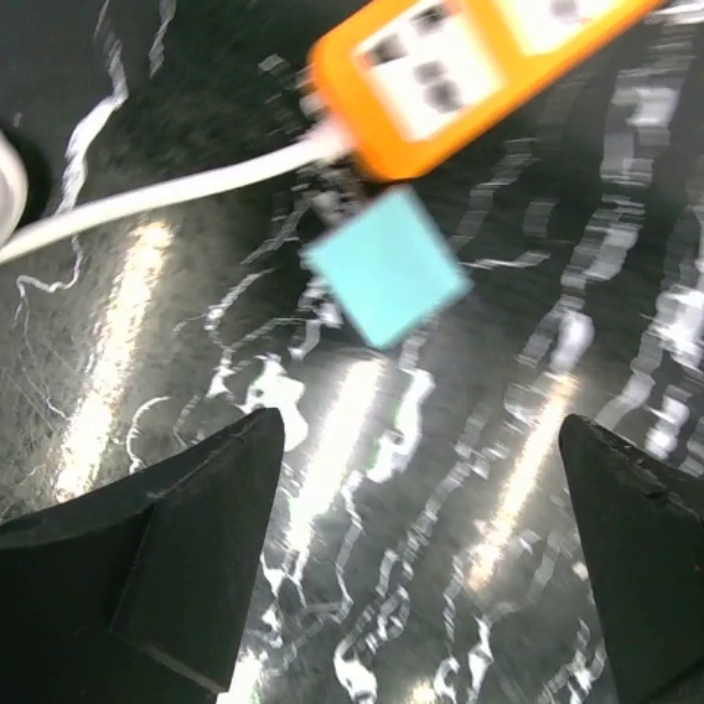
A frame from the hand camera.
Ranking the objects by how close they appear to the image's bottom edge, closest first, does the pale blue block at pixel [387, 264] rank above the orange socket strip?
yes

A scanner reads this picture one horizontal line at a time, beginning with the top line. Which of the orange socket strip or the pale blue block at pixel [387, 264] does it reach first?
the orange socket strip

